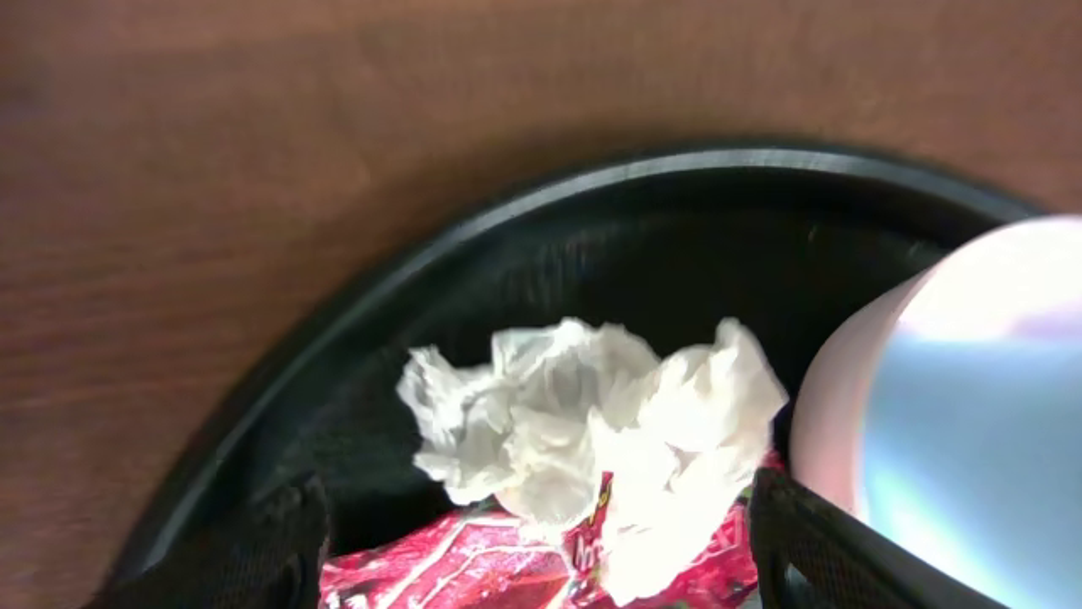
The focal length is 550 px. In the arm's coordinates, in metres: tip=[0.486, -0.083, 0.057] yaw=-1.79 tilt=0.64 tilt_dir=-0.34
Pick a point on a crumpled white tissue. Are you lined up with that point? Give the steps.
Crumpled white tissue: at (575, 422)
Going straight down, the gripper lands at: (522, 468)
Gap right in the image ~ 0.014 m
Gap up in the image ~ 0.012 m
Image right, in the arm's axes = (cos(yaw), sin(yaw)) = (cos(-1.79), sin(-1.79)) = (-0.217, -0.976)
Image up, in the arm's axes = (-sin(yaw), cos(yaw)) = (0.976, -0.217)
Move = gap right * image right + gap up * image up = 0.014 * (-0.217, -0.976) + 0.012 * (0.976, -0.217) = (0.009, -0.016) m
New position = tip + move = (0.486, -0.083) + (0.009, -0.016) = (0.495, -0.099) m
Distance to move = sqrt(0.009**2 + (-0.016)**2) = 0.018 m
Lined up (within 0.02 m)? 0.018 < 0.02, so yes
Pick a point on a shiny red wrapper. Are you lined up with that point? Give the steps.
Shiny red wrapper: at (457, 567)
Going straight down, the gripper lands at: (522, 468)
Gap right in the image ~ -0.017 m
Gap up in the image ~ -0.025 m
Image right, in the arm's axes = (cos(yaw), sin(yaw)) = (cos(-1.79), sin(-1.79)) = (-0.217, -0.976)
Image up, in the arm's axes = (-sin(yaw), cos(yaw)) = (0.976, -0.217)
Move = gap right * image right + gap up * image up = -0.017 * (-0.217, -0.976) + (-0.025) * (0.976, -0.217) = (-0.021, 0.022) m
New position = tip + move = (0.486, -0.083) + (-0.021, 0.022) = (0.465, -0.061) m
Distance to move = sqrt((-0.021)**2 + 0.022**2) = 0.030 m
Lined up (within 0.02 m)? 0.030 >= 0.02, so no
